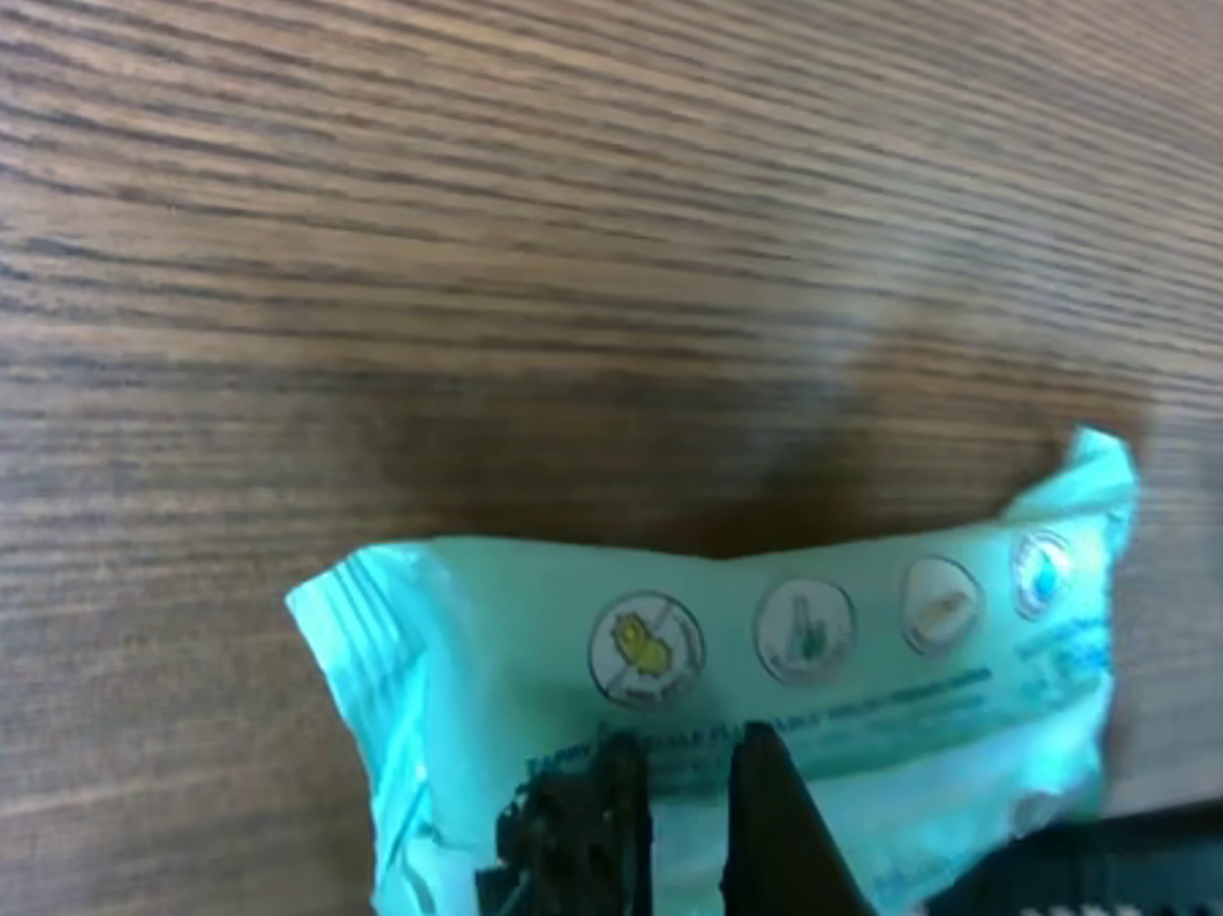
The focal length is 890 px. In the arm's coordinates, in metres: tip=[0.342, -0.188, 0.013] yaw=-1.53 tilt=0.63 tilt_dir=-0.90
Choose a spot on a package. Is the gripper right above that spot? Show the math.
Package: at (914, 648)
Going straight down, the gripper lands at: (652, 749)
Offset right in the image ≈ 0.042 m
Offset up in the image ≈ 0.006 m
Image right, in the arm's axes = (cos(yaw), sin(yaw)) = (cos(-1.53), sin(-1.53)) = (0.041, -0.999)
Image up, in the arm's axes = (-sin(yaw), cos(yaw)) = (0.999, 0.041)
Move = offset right * image right + offset up * image up = 0.042 * (0.041, -0.999) + 0.006 * (0.999, 0.041) = (0.008, -0.042) m
New position = tip + move = (0.342, -0.188) + (0.008, -0.042) = (0.350, -0.230) m
Distance to move = sqrt(0.008^2 + (-0.042)^2) = 0.043 m
Lined up (within 0.02 m)? 0.043 >= 0.02, so no
